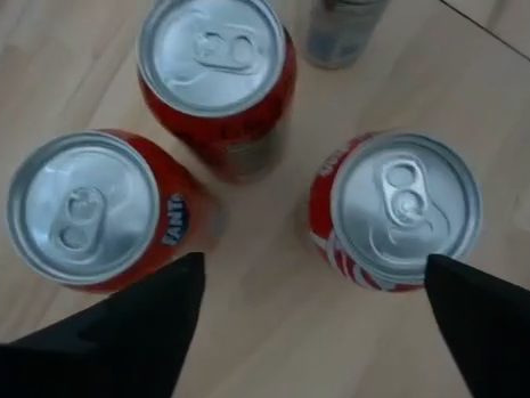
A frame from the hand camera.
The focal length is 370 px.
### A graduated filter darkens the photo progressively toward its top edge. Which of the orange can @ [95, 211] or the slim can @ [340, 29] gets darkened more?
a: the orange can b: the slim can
b

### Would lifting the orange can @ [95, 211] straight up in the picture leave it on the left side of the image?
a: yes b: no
a

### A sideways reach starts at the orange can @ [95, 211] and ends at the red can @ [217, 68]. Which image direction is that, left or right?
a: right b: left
a

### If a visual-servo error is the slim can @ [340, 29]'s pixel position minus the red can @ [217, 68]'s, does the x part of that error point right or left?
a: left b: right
b

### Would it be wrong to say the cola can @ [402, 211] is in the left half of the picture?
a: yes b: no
a

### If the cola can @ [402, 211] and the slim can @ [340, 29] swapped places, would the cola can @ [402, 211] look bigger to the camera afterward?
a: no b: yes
a

